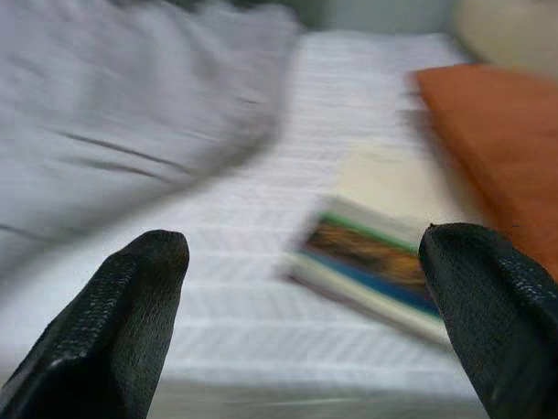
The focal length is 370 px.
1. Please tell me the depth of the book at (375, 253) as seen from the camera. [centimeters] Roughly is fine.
I'd say 39 centimeters.
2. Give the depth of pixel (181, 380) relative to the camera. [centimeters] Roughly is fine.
31 centimeters from the camera.
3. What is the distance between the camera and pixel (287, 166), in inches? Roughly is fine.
It's about 20 inches away.
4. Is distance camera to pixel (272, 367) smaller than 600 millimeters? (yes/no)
yes
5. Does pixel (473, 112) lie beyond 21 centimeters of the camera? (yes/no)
yes
